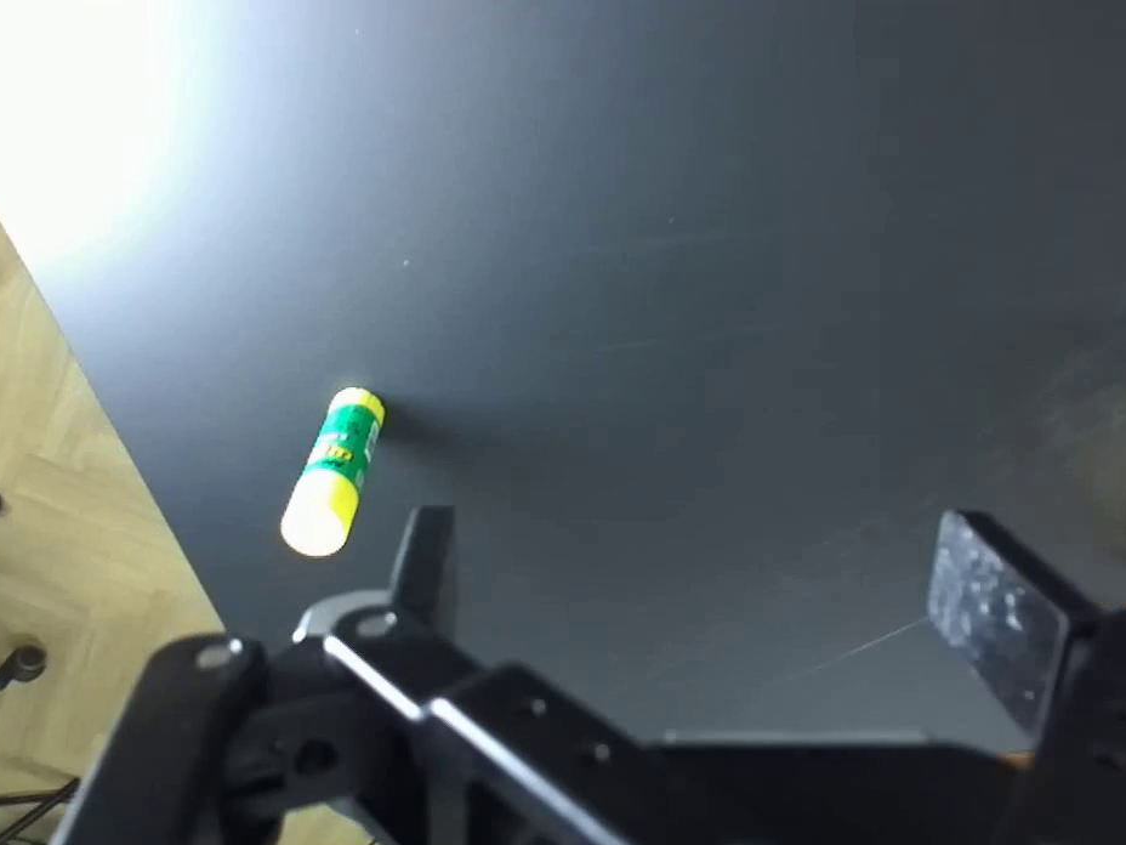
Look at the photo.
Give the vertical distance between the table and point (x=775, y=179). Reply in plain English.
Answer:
Measured up from the table, point (x=775, y=179) is at 0.0 centimetres.
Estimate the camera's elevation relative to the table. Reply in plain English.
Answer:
The lens's height over the table is 44.2 centimetres.
